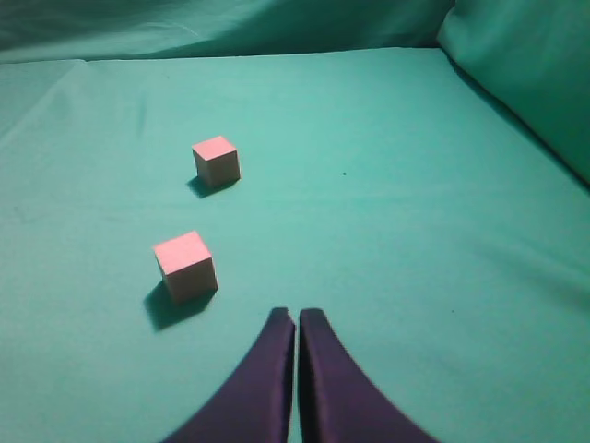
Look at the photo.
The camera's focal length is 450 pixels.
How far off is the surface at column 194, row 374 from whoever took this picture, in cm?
about 26 cm
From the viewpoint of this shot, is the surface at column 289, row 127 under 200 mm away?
nope
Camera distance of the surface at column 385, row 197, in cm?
about 39 cm
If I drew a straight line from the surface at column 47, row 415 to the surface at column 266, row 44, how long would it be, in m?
about 0.56 m
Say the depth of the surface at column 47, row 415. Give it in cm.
about 24 cm
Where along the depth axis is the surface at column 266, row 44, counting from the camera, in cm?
about 67 cm
